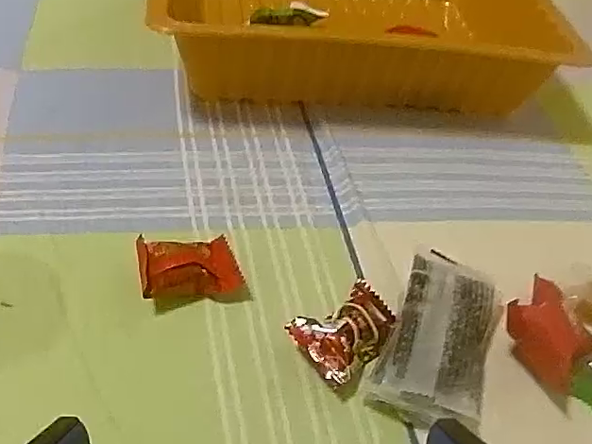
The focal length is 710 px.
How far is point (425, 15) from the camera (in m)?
0.536
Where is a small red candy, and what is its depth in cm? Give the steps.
Position in the image: (176, 268)
Opposite edges: (139, 266), (238, 266)
Size in pixels = 238 - 139 = 99 px
Actual size ≈ 4.5 cm
Distance from the camera = focal length · actual size / size in pixels = 710 · 4.5 / 99 = 32.3 cm
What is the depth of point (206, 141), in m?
0.398
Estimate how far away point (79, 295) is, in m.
0.311
